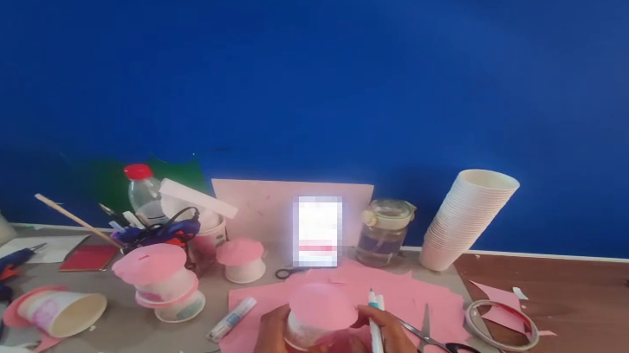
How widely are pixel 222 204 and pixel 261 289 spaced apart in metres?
0.194

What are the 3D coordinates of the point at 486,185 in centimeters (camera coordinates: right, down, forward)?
(21.4, 1.6, 35.3)

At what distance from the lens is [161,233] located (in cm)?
36.2

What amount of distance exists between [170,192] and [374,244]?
0.332m

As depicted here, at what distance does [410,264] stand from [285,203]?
267 mm

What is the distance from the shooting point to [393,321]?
261 millimetres

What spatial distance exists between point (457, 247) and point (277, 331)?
31.3cm

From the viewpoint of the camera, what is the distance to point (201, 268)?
44.8 cm

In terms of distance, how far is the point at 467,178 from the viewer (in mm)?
365

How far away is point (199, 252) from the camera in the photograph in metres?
0.483

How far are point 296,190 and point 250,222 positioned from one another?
131 mm

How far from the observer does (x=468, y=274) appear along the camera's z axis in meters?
0.456

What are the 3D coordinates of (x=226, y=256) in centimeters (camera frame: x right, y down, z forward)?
(-13.4, 16.3, 39.9)

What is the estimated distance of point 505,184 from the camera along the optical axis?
35.6cm

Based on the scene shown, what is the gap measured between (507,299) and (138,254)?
53.3 cm

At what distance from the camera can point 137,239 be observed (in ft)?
1.169

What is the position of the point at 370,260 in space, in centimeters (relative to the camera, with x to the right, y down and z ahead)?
(9.8, 19.7, 46.5)

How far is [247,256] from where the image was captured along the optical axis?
40.9cm
